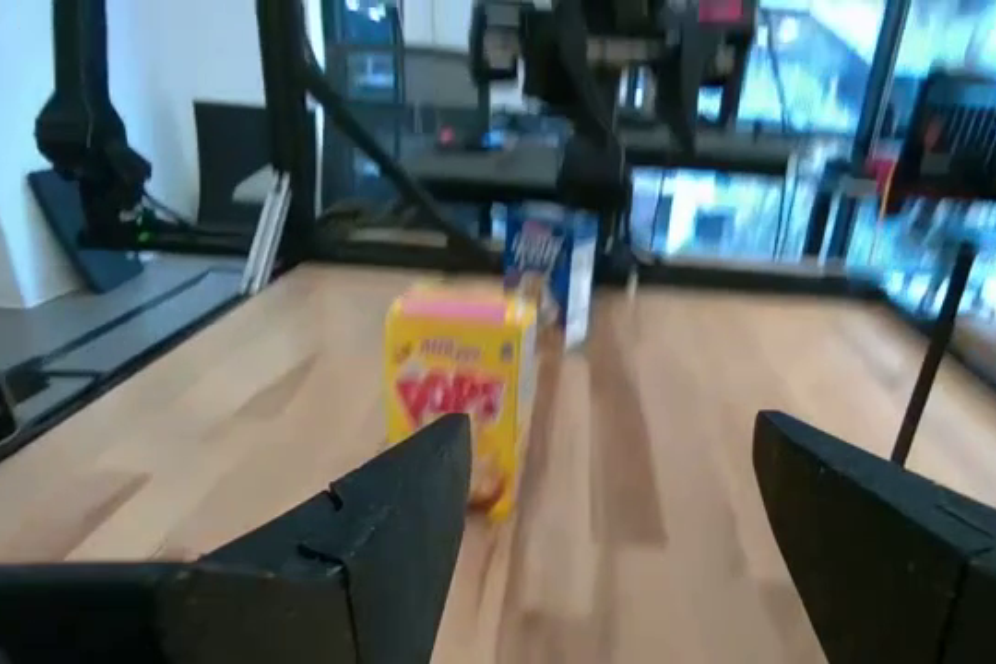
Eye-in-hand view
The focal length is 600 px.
Is the blue cereal box at column 548, row 251 positioned nearer to the camera than the yellow box at column 460, row 338, or farther away from it? Answer with closer or farther.
farther
To open up space between the gripper and the blue cereal box at column 548, row 251, which way should the gripper move sideways?
right
In this wrist camera shot, should the yellow box at column 460, row 338 be moved to the right or to the left to line up with the gripper?
right
